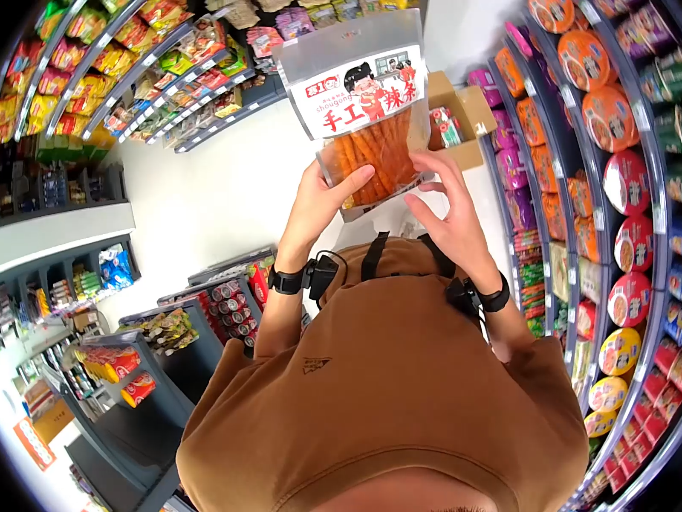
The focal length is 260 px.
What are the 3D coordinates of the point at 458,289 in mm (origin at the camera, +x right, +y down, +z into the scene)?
(167, 48, 348)

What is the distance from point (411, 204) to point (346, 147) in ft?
0.331

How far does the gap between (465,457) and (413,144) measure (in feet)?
1.131

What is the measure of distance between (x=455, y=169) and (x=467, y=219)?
6.3 centimetres

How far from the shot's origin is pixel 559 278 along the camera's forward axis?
2.829 feet

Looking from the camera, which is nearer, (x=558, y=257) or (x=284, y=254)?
(x=284, y=254)

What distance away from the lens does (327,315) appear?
14.42 inches

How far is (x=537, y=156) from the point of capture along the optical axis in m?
0.814

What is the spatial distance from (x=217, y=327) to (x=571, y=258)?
1.698 metres

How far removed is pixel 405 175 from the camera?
336mm

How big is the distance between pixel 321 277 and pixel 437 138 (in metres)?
1.116

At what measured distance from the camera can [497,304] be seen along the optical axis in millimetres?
308

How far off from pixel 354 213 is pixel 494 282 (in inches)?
8.30

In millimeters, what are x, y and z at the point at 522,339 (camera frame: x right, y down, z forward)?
(287, 135, 332)

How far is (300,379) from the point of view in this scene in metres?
0.249

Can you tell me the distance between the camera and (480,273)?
30.0cm

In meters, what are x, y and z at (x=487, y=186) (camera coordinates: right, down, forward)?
(0.870, -0.419, 1.361)

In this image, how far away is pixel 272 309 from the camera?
38.3 centimetres

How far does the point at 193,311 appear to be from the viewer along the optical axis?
0.881 m
